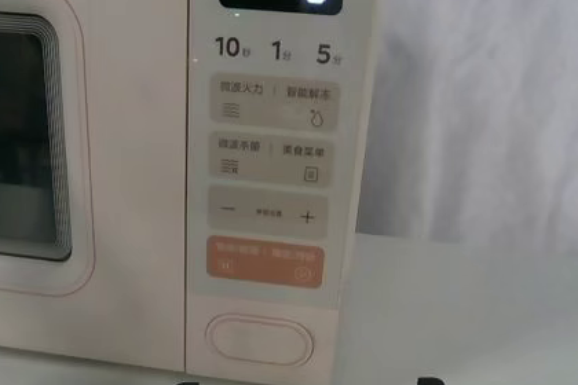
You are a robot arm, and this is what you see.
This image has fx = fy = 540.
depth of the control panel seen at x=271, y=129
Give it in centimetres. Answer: 24.7 centimetres, roughly.
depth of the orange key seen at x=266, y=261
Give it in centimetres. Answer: 27.0 centimetres, roughly.
